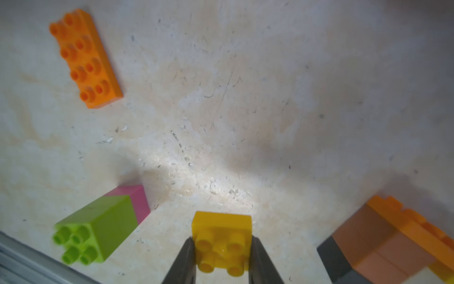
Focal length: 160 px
Please work out how wide the long orange lego brick at (82, 51) is. [mm]
33 mm.
How far back from the lens is the long orange lego brick at (82, 51), in mm?
126 mm.
depth of the lime green lego brick at (97, 228)
[mm]
112 mm.
